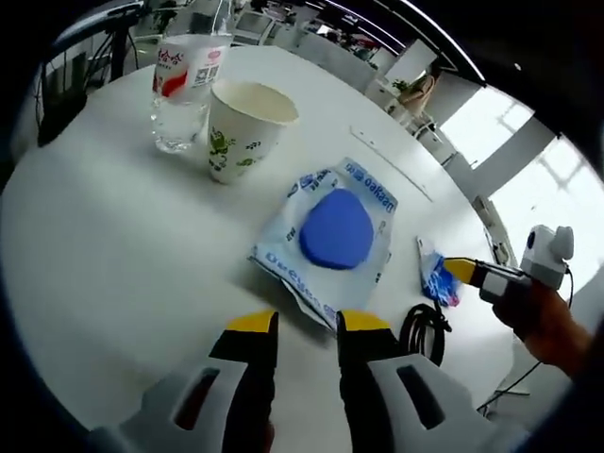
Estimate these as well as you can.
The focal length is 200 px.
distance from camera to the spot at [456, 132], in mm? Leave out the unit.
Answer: 2775
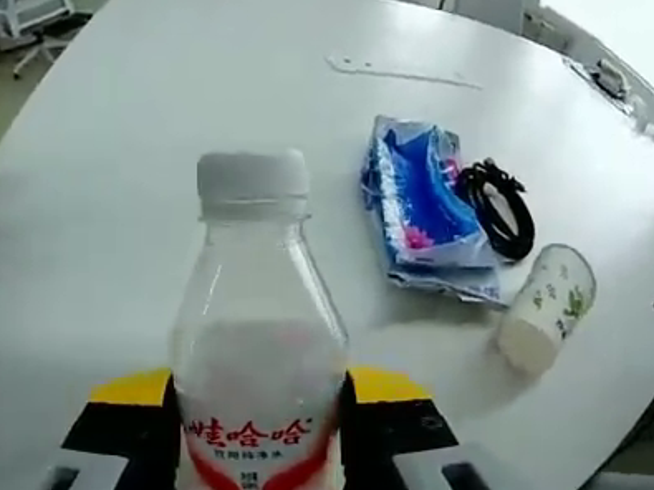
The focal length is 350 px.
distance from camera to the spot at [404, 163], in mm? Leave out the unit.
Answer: 297
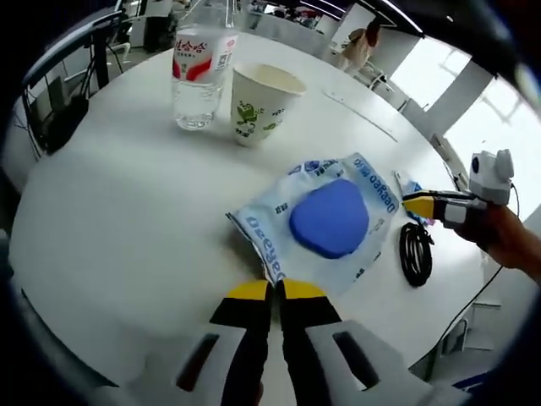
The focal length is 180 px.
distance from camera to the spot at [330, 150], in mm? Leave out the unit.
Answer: 249
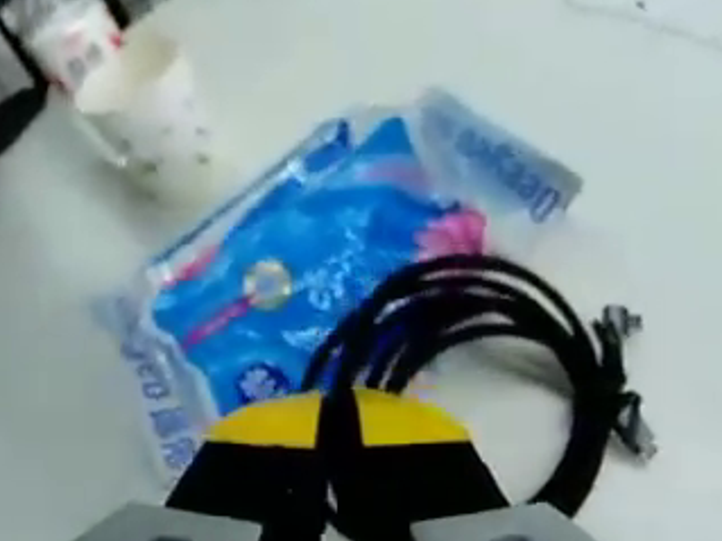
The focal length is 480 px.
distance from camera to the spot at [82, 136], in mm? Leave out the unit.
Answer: 349
